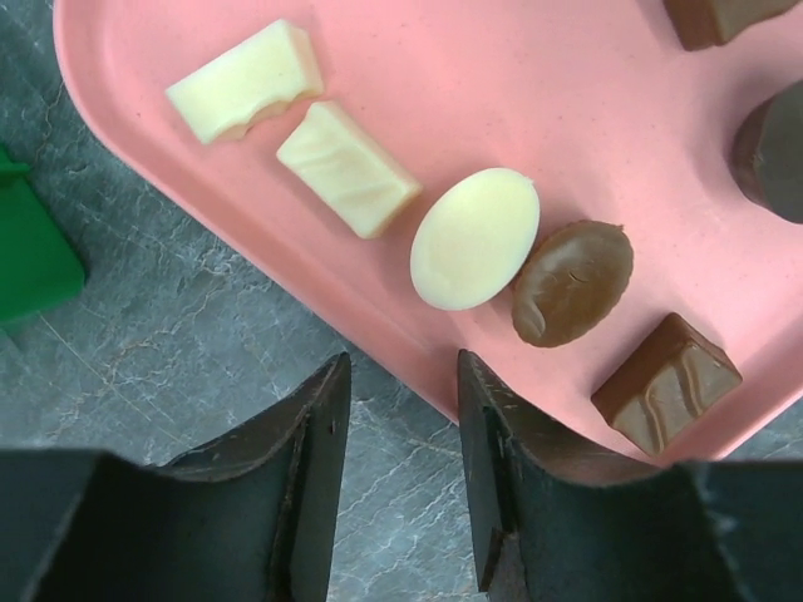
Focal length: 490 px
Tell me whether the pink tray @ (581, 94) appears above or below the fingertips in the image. In the image, the pink tray @ (581, 94) is above the fingertips.
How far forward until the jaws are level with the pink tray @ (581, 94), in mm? About 41 millimeters, forward only.
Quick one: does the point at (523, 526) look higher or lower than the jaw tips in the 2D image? The point at (523, 526) is lower in the 2D image.
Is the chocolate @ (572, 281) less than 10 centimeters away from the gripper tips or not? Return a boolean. True
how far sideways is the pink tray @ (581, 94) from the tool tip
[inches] For the pink tray @ (581, 94): 1.8 inches right.
